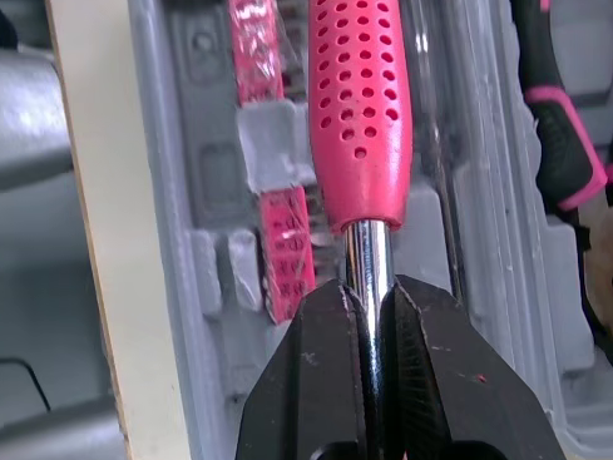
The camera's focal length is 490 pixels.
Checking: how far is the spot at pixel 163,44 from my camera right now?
It's 7.1in away.
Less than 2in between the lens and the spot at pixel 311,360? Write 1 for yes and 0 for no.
0
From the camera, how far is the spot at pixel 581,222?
Close to 6.7in.
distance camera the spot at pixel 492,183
The depth is 6.6in.
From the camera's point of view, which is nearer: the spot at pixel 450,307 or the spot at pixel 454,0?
I'd say the spot at pixel 450,307.
